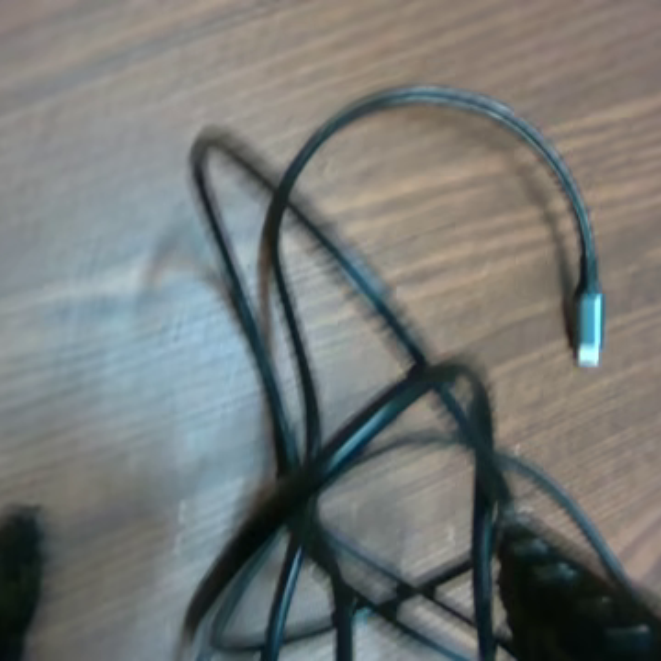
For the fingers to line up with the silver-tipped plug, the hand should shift 5 inches to the right.
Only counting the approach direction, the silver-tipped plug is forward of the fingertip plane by 6 inches.
